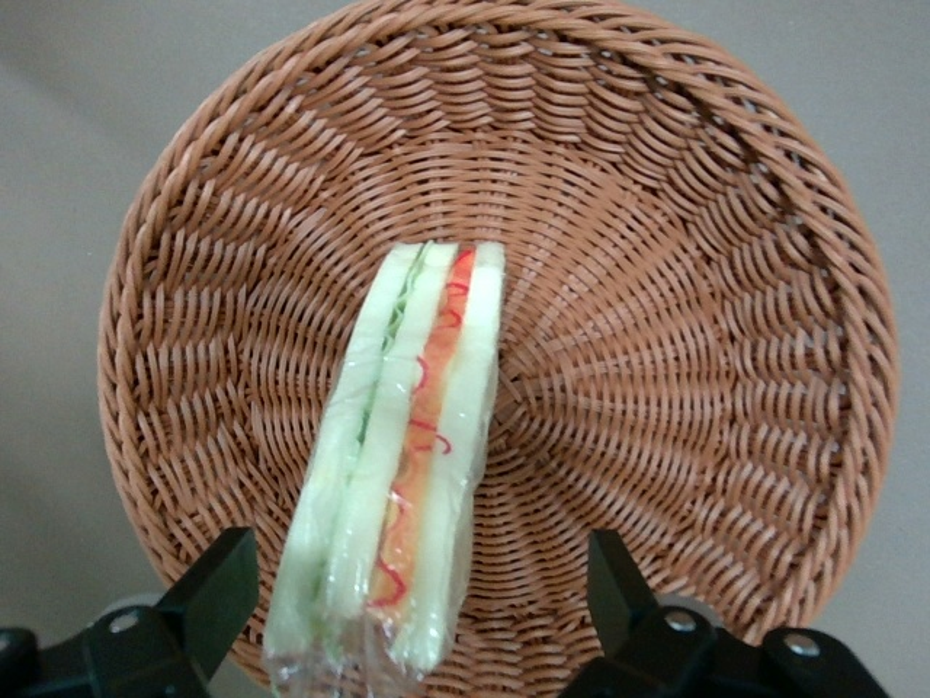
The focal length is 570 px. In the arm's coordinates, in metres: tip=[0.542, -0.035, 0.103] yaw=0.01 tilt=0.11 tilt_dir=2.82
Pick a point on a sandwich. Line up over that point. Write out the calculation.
Sandwich: pixel (414, 466)
Going straight down, the gripper lands at: (427, 537)
Error right in the picture ~ -0.005 m
Error up in the picture ~ 0.020 m
Picture right, in the arm's axes = (cos(yaw), sin(yaw)) = (cos(0.01), sin(0.01)) = (1.000, 0.010)
Picture up, in the arm's axes = (-sin(yaw), cos(yaw)) = (-0.010, 1.000)
Move = error right * picture right + error up * picture up = -0.005 * (1.000, 0.010) + 0.020 * (-0.010, 1.000) = (-0.005, 0.020) m
Target = tip + move = (0.542, -0.035) + (-0.005, 0.020) = (0.537, -0.015) m
Distance to move = sqrt((-0.005)**2 + 0.020**2) = 0.021 m
Lined up to begin with (within 0.02 m)? 0.021 >= 0.02, so no
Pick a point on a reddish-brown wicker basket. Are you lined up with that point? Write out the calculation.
Reddish-brown wicker basket: pixel (682, 262)
Going straight down, the gripper lands at: (427, 537)
Error right in the picture ~ 0.093 m
Error up in the picture ~ 0.081 m
Picture right, in the arm's axes = (cos(yaw), sin(yaw)) = (cos(0.01), sin(0.01)) = (1.000, 0.010)
Picture up, in the arm's axes = (-sin(yaw), cos(yaw)) = (-0.010, 1.000)
Move = error right * picture right + error up * picture up = 0.093 * (1.000, 0.010) + 0.081 * (-0.010, 1.000) = (0.092, 0.082) m
Target = tip + move = (0.542, -0.035) + (0.092, 0.082) = (0.634, 0.047) m
Distance to move = sqrt(0.092**2 + 0.082**2) = 0.123 m
Lined up (within 0.02 m)? 0.123 >= 0.02, so no
